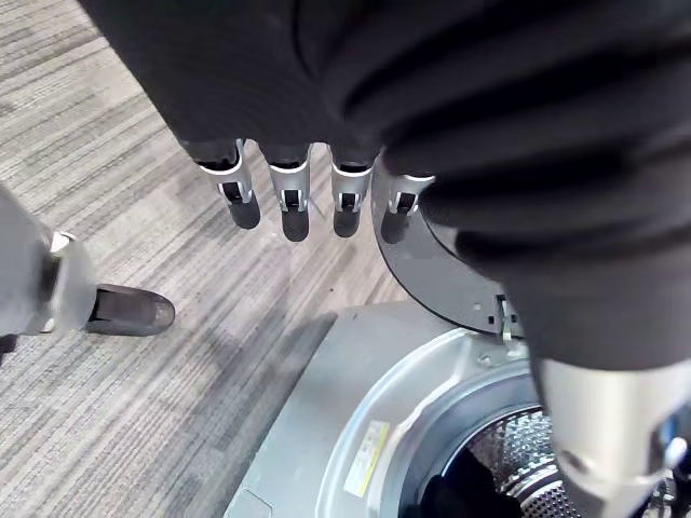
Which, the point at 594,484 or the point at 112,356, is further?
the point at 112,356

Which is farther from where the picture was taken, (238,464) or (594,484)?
(238,464)

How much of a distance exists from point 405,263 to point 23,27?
2.090 feet

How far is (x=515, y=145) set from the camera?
5.4 centimetres

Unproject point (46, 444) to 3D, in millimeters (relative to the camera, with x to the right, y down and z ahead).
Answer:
(-373, 213, 394)

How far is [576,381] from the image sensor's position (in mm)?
86

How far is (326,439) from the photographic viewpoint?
429 mm

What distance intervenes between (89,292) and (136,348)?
171mm

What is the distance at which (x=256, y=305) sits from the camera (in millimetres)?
589

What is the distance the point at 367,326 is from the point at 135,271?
365mm

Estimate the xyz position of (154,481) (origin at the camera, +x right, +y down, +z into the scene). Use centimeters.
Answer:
(-27.6, 29.7, 45.5)

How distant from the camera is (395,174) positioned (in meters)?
0.074

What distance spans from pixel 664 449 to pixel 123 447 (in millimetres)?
563

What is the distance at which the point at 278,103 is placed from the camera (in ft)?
0.251

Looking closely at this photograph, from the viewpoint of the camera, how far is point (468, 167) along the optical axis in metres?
0.060

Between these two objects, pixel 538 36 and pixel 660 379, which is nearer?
pixel 538 36

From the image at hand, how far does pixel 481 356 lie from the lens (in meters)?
0.382

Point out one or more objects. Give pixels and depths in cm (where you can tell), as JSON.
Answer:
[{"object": "yellow sticker", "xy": [367, 459], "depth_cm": 37.2}, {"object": "washing machine", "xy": [297, 433]}]
